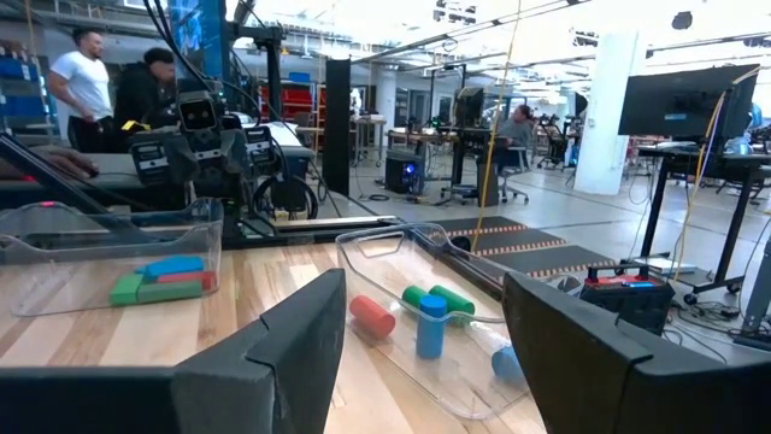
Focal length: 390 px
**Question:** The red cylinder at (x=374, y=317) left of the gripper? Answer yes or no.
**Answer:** Yes.

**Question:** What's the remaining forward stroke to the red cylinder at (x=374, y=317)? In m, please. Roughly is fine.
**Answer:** Looks like 0.30 m.

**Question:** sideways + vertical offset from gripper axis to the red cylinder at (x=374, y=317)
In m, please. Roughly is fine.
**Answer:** Move 0.03 m left and 0.22 m down.

